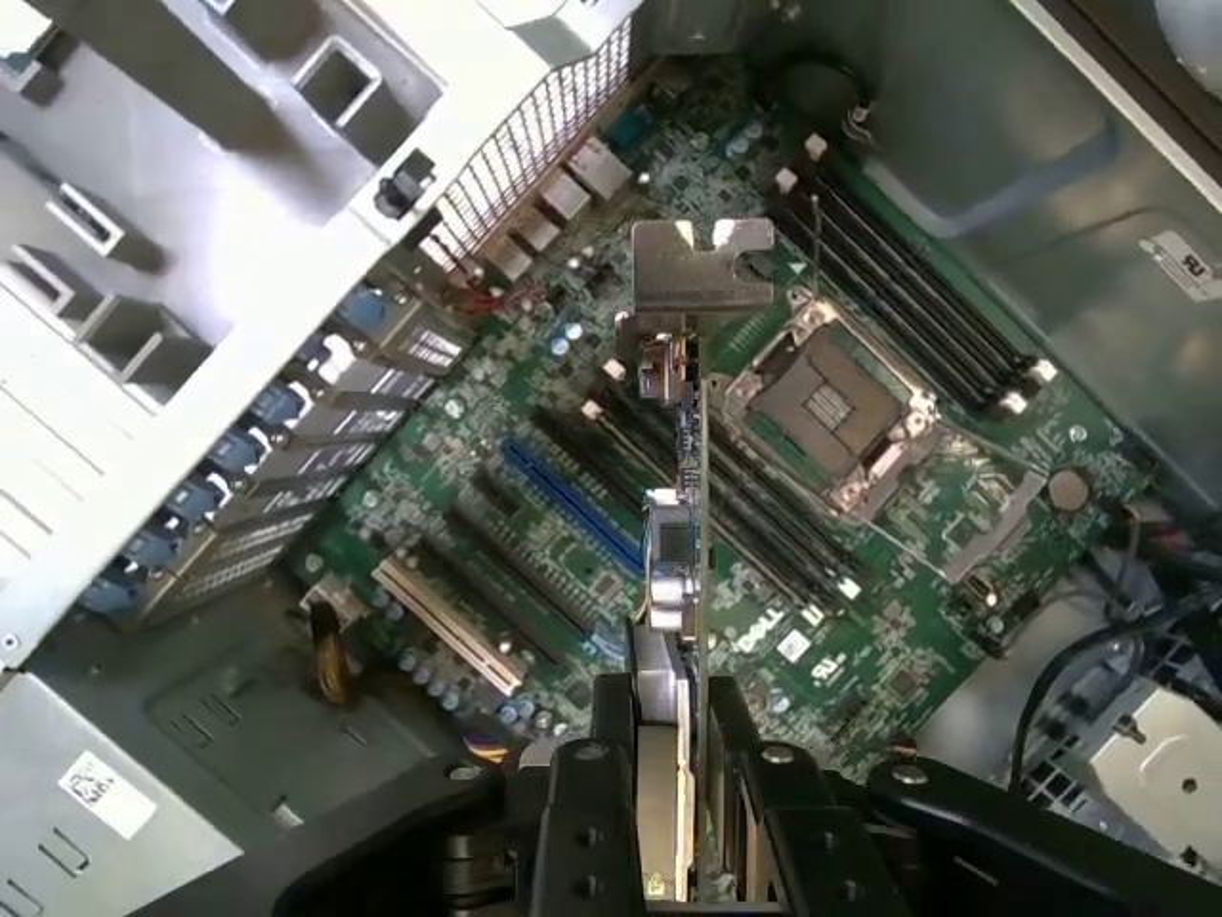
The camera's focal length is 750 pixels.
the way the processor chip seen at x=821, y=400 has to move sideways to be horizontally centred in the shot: left.
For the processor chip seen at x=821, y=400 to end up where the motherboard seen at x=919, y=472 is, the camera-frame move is 5 cm to the right, 3 cm down and 0 cm forward.
